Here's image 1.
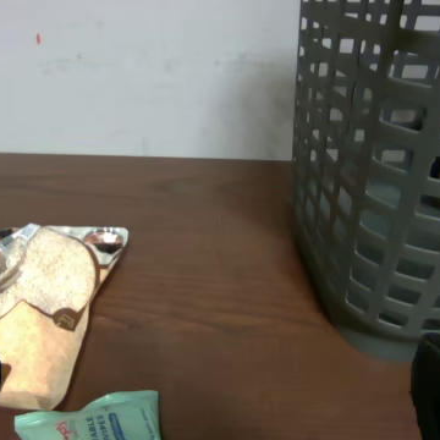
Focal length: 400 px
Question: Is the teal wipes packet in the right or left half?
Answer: left

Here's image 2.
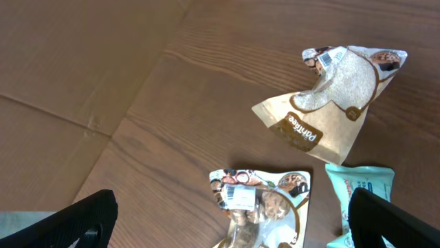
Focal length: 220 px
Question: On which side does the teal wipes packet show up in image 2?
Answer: right

